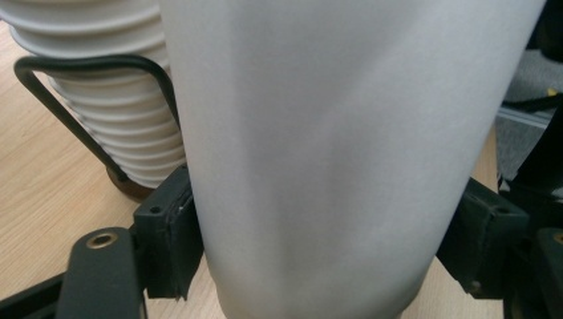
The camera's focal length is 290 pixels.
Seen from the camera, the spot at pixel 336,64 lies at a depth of 0.041 meters.
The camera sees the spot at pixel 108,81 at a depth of 0.140 meters.
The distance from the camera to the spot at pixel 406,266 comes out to 0.067 meters.
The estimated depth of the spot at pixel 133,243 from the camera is 0.069 meters.
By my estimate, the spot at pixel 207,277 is 0.197 meters from the camera.
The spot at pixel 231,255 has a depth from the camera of 0.068 meters.
